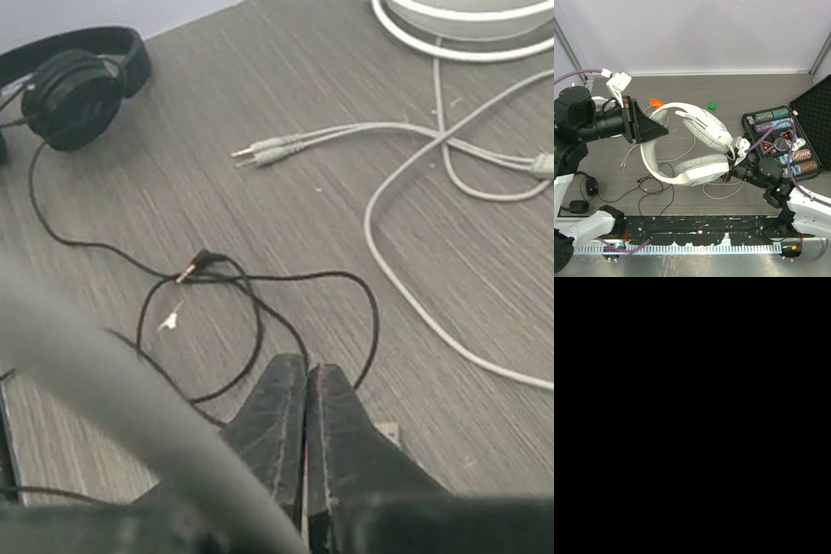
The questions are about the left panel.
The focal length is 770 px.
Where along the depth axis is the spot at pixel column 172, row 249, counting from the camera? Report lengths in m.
0.481
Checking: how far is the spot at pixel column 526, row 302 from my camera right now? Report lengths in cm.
39.4
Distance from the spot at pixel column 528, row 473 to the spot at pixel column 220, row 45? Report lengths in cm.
44.0
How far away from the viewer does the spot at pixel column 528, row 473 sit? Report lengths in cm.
33.1
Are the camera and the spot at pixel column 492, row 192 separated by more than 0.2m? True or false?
True
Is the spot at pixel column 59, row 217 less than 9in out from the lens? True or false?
False
